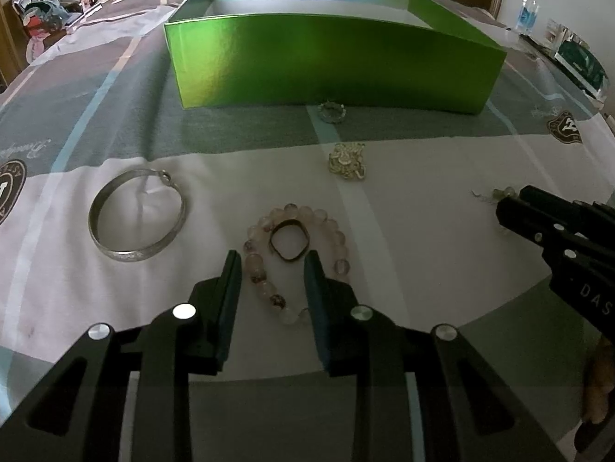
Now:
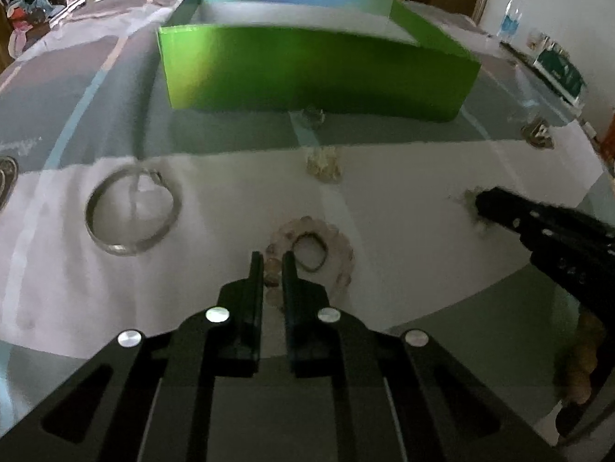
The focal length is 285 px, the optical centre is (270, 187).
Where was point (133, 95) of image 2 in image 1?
[144, 94]
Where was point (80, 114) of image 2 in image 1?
[90, 115]
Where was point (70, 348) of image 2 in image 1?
hidden
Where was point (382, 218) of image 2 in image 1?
[409, 220]
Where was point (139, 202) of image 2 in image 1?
[146, 205]
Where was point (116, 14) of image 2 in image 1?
[130, 16]
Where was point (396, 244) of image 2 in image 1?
[425, 248]
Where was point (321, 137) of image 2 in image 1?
[342, 133]
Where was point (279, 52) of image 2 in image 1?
[293, 42]
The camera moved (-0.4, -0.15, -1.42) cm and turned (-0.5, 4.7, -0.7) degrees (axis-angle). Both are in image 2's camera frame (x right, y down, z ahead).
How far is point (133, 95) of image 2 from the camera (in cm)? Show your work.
In image 1: (144, 94)
Lens distortion: too large to triangulate
Depth by eye ≈ 22.9 cm
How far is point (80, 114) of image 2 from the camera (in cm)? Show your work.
In image 1: (90, 115)
Lens distortion: too large to triangulate
Depth by eye ≈ 21.5 cm
